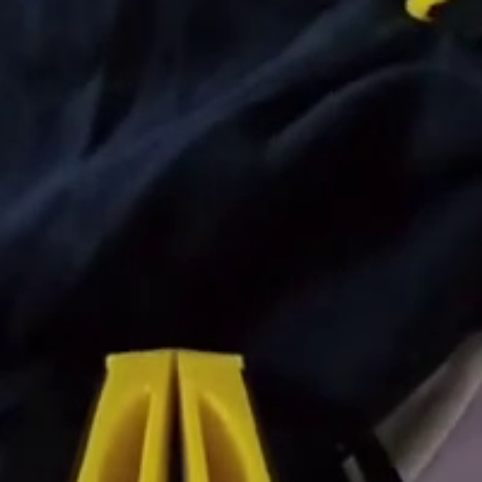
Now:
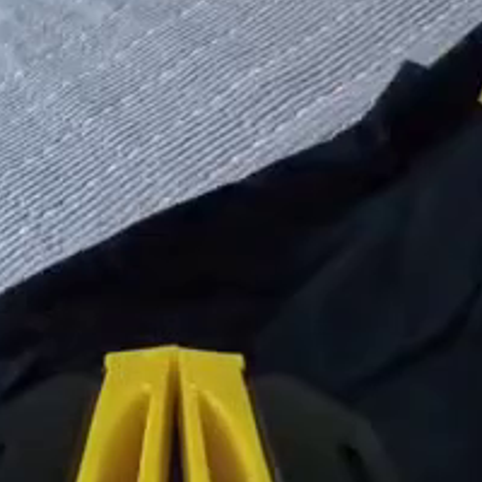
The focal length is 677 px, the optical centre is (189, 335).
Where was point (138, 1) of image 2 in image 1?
out of view
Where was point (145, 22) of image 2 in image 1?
out of view
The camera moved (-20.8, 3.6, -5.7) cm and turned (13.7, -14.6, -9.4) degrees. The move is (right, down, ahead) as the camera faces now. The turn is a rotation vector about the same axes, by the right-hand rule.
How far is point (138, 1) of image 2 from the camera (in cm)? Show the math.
In image 1: out of view, so can't triangulate
Depth by eye ≈ 63.3 cm
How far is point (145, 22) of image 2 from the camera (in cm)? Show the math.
In image 1: out of view, so can't triangulate
Depth by eye ≈ 60.1 cm
